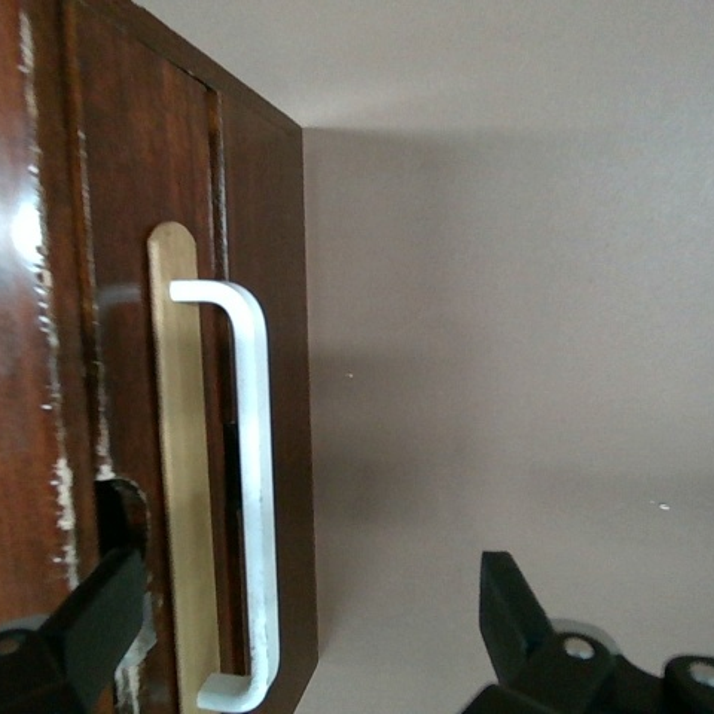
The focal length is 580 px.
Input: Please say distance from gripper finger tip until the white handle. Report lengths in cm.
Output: 9.1cm
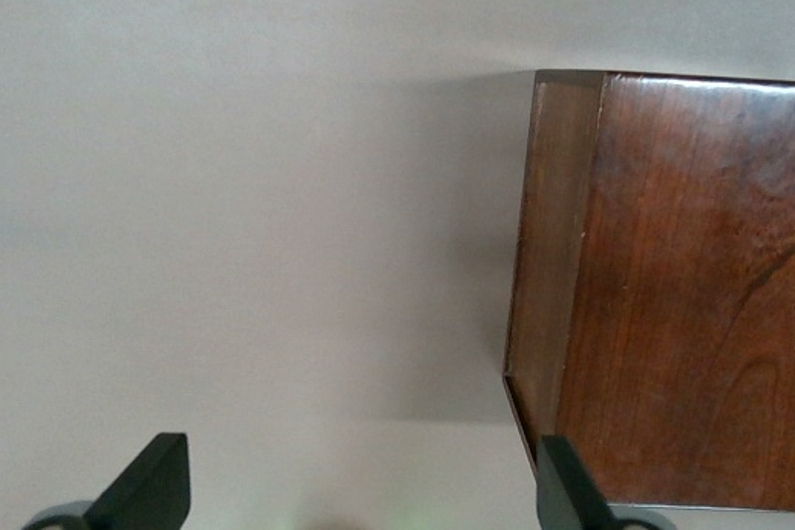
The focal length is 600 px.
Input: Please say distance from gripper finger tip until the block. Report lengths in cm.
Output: 36.5cm
